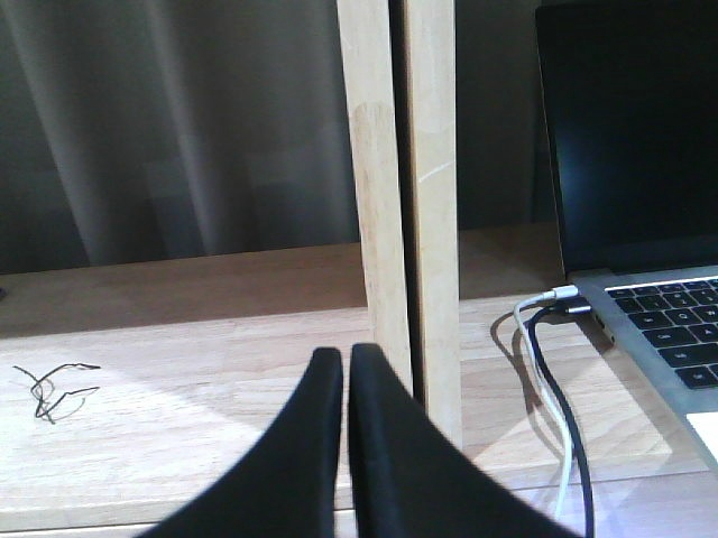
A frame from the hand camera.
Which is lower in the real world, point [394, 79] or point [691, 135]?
It's point [691, 135].
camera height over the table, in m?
It's 0.242 meters up.
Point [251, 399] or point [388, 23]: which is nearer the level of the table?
It's point [251, 399].
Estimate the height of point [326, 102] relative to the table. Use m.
It's 0.129 meters up.
